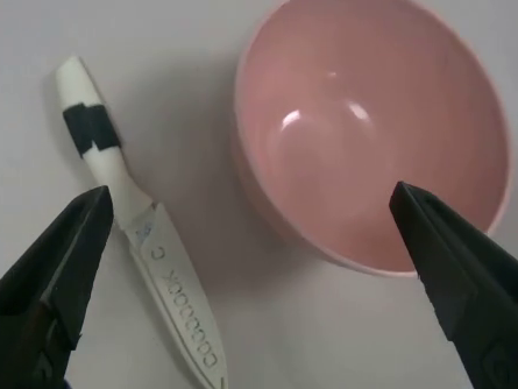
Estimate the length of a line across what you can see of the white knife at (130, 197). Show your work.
Physical size ≈ 20.4 cm
Edges: (63, 64), (226, 387)
Size in pixels = √((226 − 63)² + (387 − 64)²) = 362 px
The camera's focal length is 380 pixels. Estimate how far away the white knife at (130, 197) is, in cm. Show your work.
Depth = focal length × physical size / size in pixels = 380 × 20.4 / 362 = 21.4 cm
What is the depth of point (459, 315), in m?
0.092
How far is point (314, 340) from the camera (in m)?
0.235
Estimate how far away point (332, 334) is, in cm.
23.9
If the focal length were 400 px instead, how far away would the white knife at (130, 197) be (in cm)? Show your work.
Depth = focal length × physical size / size in pixels = 400 × 20.4 / 362 = 22.5 cm
